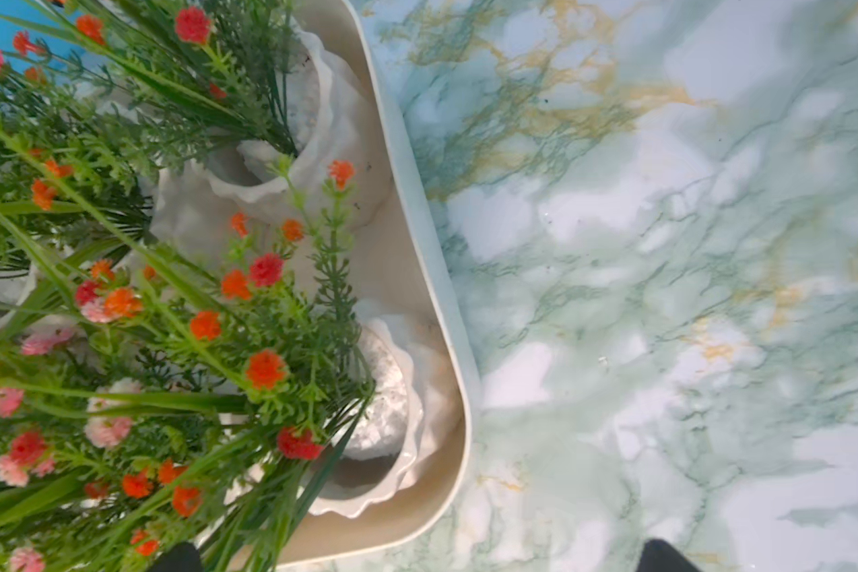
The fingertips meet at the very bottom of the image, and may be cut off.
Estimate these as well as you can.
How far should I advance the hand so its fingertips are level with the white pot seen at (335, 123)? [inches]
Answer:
6.3 in
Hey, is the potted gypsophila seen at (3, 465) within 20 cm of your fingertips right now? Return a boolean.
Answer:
true
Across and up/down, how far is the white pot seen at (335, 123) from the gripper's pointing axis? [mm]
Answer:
35 mm left; 67 mm up
